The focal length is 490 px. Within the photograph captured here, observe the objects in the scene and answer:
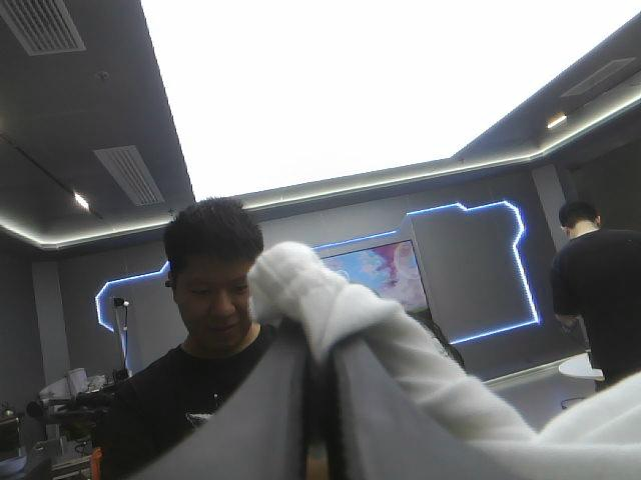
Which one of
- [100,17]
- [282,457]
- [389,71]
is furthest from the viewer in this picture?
[389,71]

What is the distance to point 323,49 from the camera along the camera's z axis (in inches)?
93.85

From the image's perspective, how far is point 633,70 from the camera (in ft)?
11.742

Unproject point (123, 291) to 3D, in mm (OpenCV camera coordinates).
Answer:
(-1544, 612, 3994)

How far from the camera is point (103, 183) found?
3.423 meters

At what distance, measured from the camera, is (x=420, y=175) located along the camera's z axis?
446.6cm

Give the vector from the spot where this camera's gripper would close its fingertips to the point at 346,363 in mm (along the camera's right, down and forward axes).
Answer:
(4, -5, -30)

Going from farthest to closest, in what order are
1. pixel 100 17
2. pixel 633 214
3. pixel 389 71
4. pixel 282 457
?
pixel 633 214, pixel 389 71, pixel 100 17, pixel 282 457

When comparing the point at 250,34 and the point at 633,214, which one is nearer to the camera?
the point at 250,34

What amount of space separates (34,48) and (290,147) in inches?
64.65

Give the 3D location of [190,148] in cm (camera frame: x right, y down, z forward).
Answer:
(-78.3, -41.9, 309.4)

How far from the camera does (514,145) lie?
4.705 m

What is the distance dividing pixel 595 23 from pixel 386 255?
2297 millimetres

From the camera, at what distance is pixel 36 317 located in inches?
145.22

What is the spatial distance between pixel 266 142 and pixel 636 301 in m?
2.168

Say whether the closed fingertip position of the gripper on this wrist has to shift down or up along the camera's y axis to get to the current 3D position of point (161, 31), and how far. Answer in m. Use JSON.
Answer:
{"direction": "up", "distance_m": 0.797}

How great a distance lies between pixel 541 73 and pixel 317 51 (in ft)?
4.987

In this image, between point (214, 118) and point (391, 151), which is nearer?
point (214, 118)

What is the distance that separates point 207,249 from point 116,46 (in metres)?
1.831

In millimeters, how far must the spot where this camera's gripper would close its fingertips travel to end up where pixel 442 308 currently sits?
4305

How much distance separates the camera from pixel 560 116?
423.0cm

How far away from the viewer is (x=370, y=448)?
65mm

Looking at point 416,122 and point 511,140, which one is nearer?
point 416,122

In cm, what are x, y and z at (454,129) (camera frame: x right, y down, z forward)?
(100.3, -62.8, 361.7)

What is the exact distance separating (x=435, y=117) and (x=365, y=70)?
920mm

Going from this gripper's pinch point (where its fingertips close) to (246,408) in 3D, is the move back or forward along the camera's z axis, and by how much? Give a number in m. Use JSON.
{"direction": "back", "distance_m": 0.044}

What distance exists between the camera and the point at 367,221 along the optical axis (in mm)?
4459
